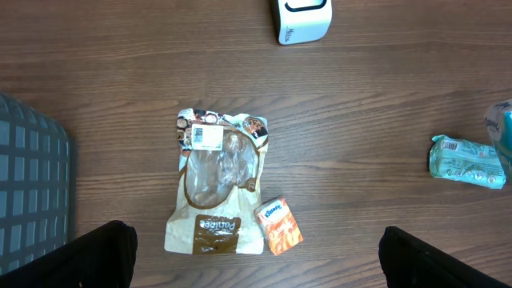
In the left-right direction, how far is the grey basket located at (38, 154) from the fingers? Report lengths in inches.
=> left: 10.5in
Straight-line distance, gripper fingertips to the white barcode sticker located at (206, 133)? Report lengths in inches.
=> approx. 12.9in
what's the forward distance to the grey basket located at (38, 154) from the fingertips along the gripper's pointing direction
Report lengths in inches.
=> approx. 8.0in
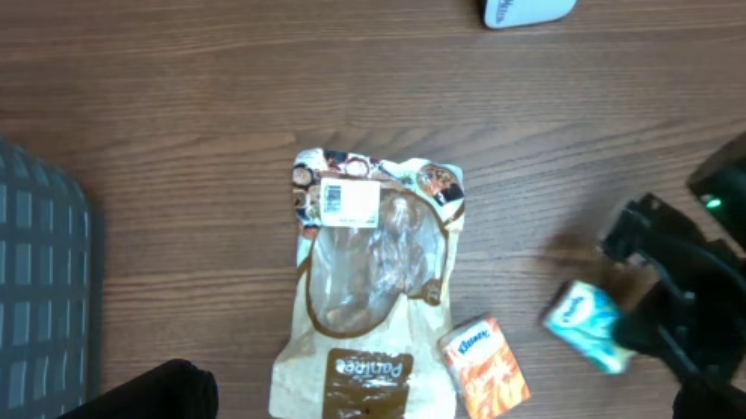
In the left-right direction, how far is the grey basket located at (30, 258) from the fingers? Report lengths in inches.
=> left: 10.4in
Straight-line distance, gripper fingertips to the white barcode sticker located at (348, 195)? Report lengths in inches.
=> approx. 12.9in
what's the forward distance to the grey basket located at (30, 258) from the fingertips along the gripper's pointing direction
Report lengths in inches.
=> approx. 7.7in
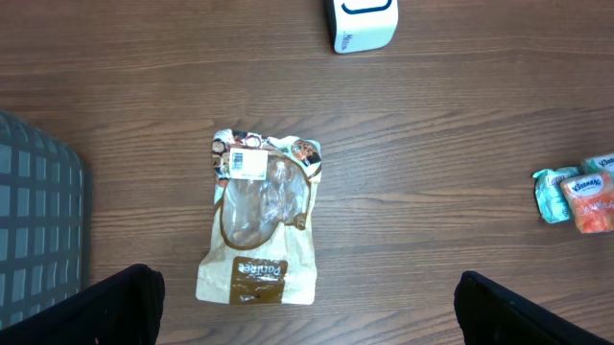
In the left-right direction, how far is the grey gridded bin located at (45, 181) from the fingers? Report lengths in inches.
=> left: 10.6in
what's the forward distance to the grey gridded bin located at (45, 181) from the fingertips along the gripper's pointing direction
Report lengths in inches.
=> approx. 8.2in
